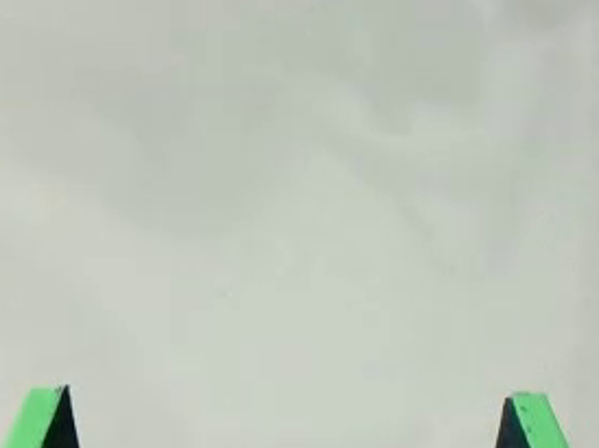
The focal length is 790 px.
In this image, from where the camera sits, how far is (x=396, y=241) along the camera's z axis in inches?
10.67

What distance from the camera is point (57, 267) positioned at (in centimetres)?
34.4

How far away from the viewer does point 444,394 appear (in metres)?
0.28

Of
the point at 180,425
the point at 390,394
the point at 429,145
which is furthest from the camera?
the point at 180,425

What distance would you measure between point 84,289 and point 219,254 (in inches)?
3.03

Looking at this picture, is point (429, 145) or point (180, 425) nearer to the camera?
point (429, 145)

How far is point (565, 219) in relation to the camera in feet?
0.80

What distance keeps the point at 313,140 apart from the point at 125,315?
124 millimetres

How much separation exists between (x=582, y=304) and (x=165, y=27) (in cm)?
17.9

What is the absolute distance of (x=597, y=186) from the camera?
236 mm

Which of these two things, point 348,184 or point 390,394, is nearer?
point 348,184

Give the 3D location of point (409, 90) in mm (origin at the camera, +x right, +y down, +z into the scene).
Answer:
(36, -43, 251)

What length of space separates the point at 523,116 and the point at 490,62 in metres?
0.02

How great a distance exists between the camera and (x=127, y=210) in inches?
12.42

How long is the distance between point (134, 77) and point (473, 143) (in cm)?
13.2

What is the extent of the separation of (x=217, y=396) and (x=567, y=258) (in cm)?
16.0

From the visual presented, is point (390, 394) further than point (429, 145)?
Yes

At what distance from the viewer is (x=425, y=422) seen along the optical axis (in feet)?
0.95

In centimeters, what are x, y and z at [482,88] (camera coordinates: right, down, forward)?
(5.8, -4.3, 24.2)

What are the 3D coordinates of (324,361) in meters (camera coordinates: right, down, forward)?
(0.010, 0.053, 0.299)

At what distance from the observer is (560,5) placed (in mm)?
223

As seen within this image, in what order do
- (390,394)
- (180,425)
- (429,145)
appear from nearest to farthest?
(429,145)
(390,394)
(180,425)

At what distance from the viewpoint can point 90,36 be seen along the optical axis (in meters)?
0.30
